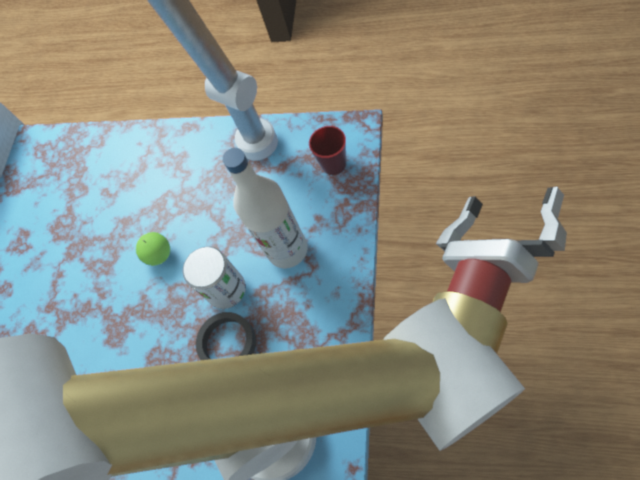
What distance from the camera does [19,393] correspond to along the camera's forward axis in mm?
385

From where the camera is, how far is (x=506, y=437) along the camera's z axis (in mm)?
1489

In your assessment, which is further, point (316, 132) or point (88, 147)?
point (88, 147)

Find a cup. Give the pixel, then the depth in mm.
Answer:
(328, 146), 1036 mm

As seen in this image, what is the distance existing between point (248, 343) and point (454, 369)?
0.468 metres

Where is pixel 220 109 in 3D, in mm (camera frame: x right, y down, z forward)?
(-382, -501, 2134)

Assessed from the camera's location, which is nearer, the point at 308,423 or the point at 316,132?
the point at 308,423

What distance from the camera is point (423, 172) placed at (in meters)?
1.864

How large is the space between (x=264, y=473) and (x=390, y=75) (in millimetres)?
1602

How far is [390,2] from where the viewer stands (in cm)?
220.4

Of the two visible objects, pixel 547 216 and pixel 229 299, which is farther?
pixel 229 299

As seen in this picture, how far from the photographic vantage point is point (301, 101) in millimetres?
2080

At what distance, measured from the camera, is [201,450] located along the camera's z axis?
0.435 meters

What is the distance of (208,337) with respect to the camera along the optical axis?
949 mm

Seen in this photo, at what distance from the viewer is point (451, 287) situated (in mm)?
579

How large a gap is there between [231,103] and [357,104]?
1167 mm

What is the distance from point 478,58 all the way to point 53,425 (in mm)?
1965

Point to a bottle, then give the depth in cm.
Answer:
(265,212), 80.4 cm

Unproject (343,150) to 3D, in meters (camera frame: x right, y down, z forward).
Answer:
(0.041, -0.157, 0.976)
